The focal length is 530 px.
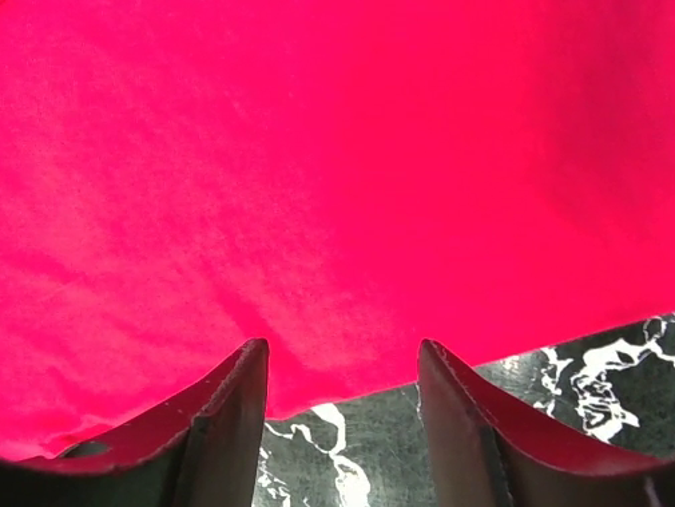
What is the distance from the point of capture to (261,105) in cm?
23.0

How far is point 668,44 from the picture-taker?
17.6 cm

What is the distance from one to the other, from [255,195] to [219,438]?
6.48 inches

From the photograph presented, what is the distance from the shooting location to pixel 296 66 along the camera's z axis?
0.220 meters

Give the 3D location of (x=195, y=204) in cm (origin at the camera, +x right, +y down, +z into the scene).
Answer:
(-6.9, -2.4, 25.7)

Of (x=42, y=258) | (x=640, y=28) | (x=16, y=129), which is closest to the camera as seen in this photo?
(x=640, y=28)

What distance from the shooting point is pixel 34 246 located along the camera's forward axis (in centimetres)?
29.7

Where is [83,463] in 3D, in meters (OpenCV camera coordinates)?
(-0.032, 0.026, 0.065)

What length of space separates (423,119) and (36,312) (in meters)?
0.253

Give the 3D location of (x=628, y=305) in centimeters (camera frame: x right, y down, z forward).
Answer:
(11.8, 2.1, 20.8)

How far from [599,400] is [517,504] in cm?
19.1

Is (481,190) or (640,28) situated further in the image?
(481,190)

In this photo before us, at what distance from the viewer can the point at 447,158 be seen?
0.702 ft

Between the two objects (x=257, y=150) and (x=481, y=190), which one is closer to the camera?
(x=481, y=190)

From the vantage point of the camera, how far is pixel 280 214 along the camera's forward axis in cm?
24.4

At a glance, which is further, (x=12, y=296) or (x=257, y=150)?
(x=12, y=296)

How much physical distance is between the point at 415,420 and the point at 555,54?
0.175 metres

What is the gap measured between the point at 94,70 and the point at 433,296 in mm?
189

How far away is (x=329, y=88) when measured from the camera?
0.219 meters

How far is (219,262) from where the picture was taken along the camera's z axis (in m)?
0.263

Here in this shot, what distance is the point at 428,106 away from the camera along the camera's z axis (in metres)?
0.210

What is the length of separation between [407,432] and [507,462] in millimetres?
204

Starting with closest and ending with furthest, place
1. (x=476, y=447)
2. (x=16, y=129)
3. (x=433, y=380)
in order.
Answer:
(x=476, y=447) → (x=433, y=380) → (x=16, y=129)
